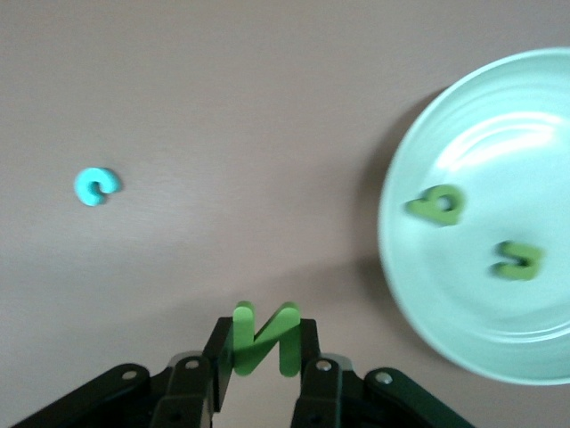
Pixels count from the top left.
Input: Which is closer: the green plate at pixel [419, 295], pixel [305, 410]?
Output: Pixel [305, 410]
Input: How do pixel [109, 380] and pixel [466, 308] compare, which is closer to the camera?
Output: Pixel [109, 380]
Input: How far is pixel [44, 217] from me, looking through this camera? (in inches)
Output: 9.2 inches
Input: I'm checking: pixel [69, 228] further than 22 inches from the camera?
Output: No
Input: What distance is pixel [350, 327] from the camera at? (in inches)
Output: 9.3 inches
